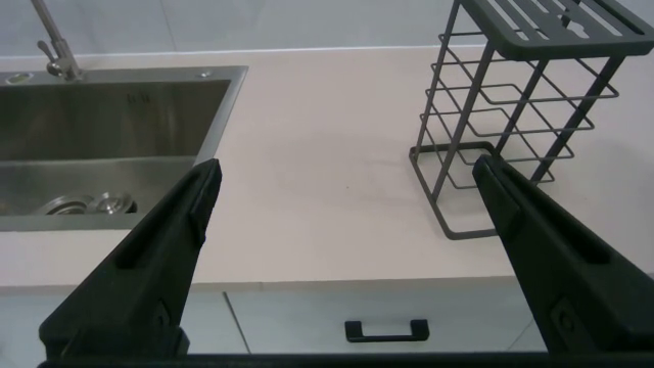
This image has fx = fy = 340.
What is the distance between the spot at (428, 215) and the spot at (355, 41), measured point to point (centimeters)? A rough figure will do. Leave out the unit.
51
Tell me how far into the scene the spot at (386, 205) sits, measured from the camera. Report lengths in centimeters. A rough figure will do. Leave out the unit.
39
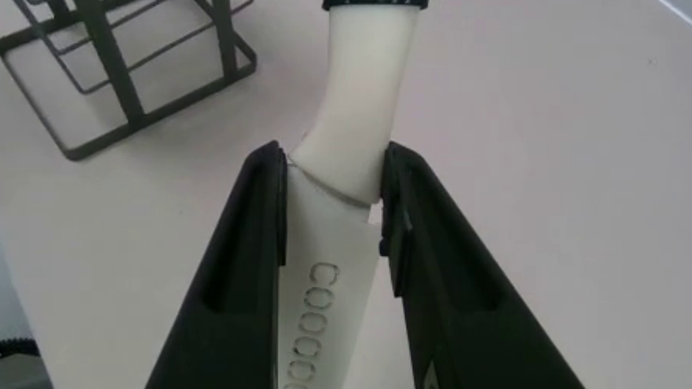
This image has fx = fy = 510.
What is the distance between the spot at (198, 152) and the spot at (73, 105), measured point to point (centimeters)? A rough figure will do. Leave out the unit.
9
Tell me how far into the scene the spot at (73, 105) sits, measured from the camera. Report lengths in centimeters. A rough figure will do. Leave out the unit.
32
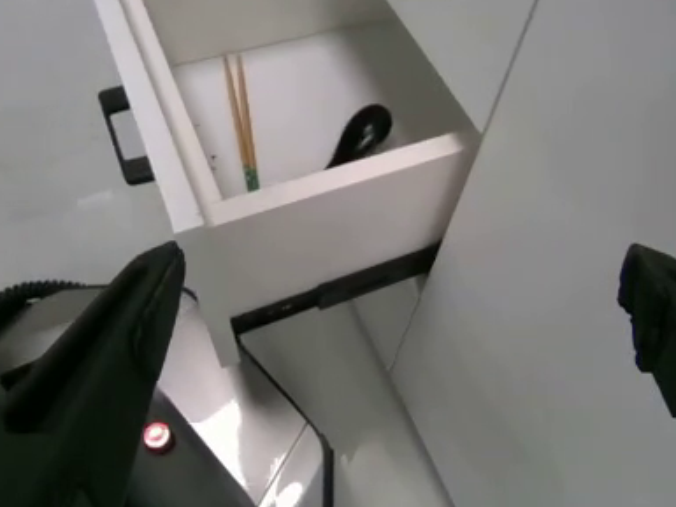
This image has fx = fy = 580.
What is the distance between the spot at (441, 13) and the spot at (74, 414), measured point to point (centimeters)? A rough figure will do. Leave out the unit.
34
Tell me how far into the scene the spot at (28, 23) sits, measured from the camera. Report lengths in centimeters. A rough figure will do. Leave out the unit.
107
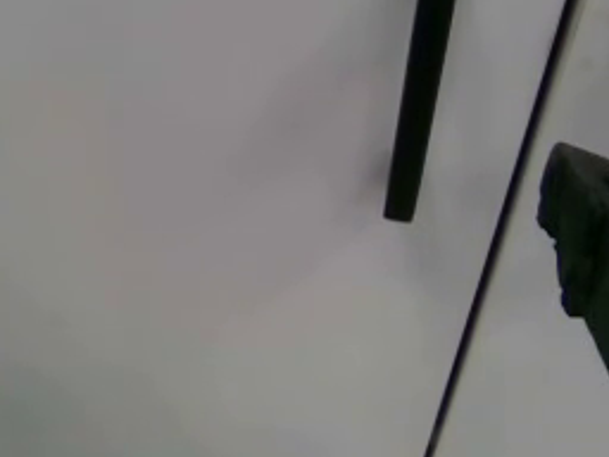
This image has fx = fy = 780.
What is the distance between the spot at (139, 67) and the spot at (367, 305), measured point to point (centimeters)? A rough figure will do. Leave out the unit.
14
Tell me how far into the scene the spot at (53, 229) sits, measured from the camera. Report lengths in centimeters. A rough figure will do. Leave out the unit.
35
